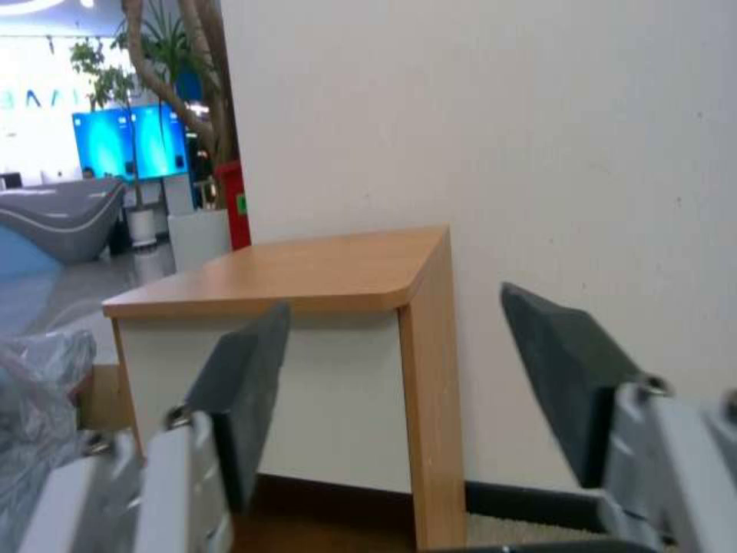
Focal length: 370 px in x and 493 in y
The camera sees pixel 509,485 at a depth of 74.5 centimetres.
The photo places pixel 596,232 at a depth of 60.9 centimetres.
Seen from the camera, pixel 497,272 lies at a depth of 66.6 centimetres.
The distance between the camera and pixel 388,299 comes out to 34.5 centimetres.
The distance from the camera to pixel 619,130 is 57.2 centimetres.
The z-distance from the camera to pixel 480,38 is 60.3 centimetres.
